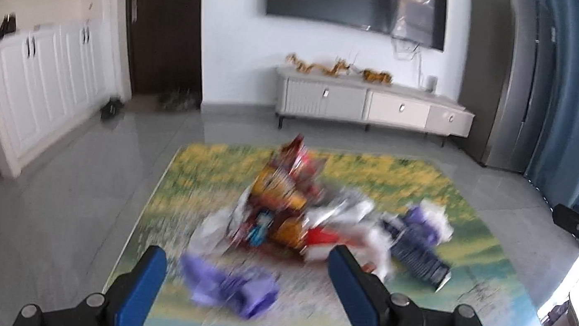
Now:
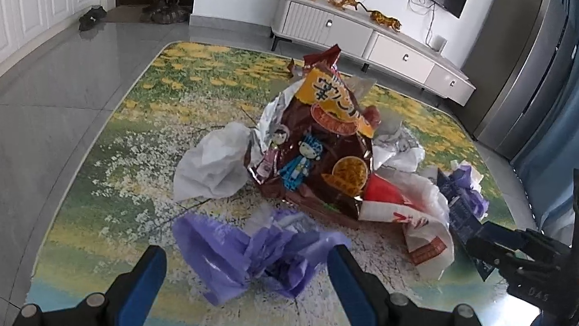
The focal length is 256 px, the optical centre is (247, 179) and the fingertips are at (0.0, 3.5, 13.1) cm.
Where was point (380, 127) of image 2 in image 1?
[331, 195]
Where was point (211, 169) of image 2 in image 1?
[209, 238]
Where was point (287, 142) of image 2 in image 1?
[253, 216]
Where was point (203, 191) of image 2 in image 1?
[204, 251]
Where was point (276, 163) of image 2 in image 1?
[246, 230]
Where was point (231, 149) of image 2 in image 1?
[220, 224]
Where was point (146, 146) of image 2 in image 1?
[170, 226]
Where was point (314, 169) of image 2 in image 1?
[271, 230]
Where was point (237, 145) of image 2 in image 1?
[223, 221]
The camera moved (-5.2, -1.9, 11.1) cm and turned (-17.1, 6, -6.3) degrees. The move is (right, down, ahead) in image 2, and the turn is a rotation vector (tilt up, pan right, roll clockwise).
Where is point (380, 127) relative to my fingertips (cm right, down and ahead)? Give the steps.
In image 1: (331, 195)
Lens distortion: too large to triangulate
Depth by eye ≈ 23.0 cm
Right of the camera ≈ 13.4 cm
Down from the camera ≈ -5.2 cm
Offset = (right, down, depth) - fingertips = (13.4, -5.2, 23.0) - (0.0, 3.5, 13.1) = (13.4, -8.7, 9.9) cm
Would the fingertips close on that exact spot? no
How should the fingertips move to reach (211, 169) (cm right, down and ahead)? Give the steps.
In image 1: (209, 238)
Lens distortion: too large to triangulate
Depth by eye ≈ 18.3 cm
Right of the camera = (x - centre x) × depth / focal length = (211 - 247) × 18.3 / 256 = -2.6 cm
Down from the camera = (y - centre y) × depth / focal length = (169 - 179) × 18.3 / 256 = -0.7 cm
Offset = (right, down, depth) - fingertips = (-2.6, -0.7, 18.3) - (0.0, 3.5, 13.1) = (-2.6, -4.2, 5.2) cm
Would the fingertips close on that exact spot? no
